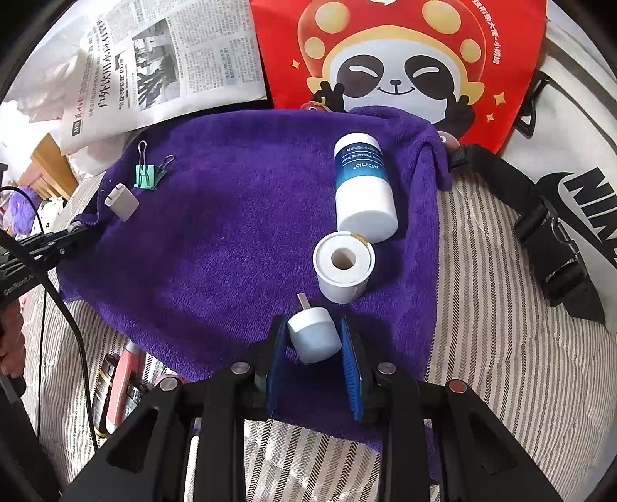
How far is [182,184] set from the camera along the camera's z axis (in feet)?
0.64

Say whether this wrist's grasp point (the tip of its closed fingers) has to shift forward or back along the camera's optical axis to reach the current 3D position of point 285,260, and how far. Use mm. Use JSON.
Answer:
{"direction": "forward", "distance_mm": 20}

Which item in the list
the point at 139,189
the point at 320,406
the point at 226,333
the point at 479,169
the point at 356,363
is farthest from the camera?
the point at 139,189

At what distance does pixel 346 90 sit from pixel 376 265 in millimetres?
143

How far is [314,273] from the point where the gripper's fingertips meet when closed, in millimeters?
33

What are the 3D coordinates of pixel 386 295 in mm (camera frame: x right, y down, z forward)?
(42, 19, 132)

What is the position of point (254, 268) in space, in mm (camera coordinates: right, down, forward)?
(-38, 4, 149)

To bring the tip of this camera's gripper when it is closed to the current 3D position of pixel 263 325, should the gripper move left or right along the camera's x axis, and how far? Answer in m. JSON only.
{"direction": "left", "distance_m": 0.030}

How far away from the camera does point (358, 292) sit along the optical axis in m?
0.12

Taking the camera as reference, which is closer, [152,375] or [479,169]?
[152,375]

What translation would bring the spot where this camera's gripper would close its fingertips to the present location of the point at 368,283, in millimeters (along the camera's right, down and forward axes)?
(31, -24, 7)

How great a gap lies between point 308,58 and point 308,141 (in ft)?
0.25

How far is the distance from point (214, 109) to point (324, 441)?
0.959 feet

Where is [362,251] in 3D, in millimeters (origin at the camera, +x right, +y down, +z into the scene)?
(24, -5, 114)

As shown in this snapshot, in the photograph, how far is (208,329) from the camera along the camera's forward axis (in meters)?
0.13

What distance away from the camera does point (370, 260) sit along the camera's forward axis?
0.11m

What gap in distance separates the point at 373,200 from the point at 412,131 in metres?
0.08

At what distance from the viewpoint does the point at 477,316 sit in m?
0.12

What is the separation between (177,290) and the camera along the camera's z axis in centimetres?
14.8

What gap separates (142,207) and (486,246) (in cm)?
31.3

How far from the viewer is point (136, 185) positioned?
0.668 feet

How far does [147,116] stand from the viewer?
179 mm

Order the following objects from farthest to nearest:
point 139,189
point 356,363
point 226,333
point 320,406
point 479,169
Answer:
point 139,189
point 479,169
point 226,333
point 320,406
point 356,363

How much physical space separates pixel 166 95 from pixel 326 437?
0.32m

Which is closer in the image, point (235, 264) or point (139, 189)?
point (235, 264)

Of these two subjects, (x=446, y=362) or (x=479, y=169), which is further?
(x=479, y=169)

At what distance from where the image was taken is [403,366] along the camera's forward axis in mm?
90
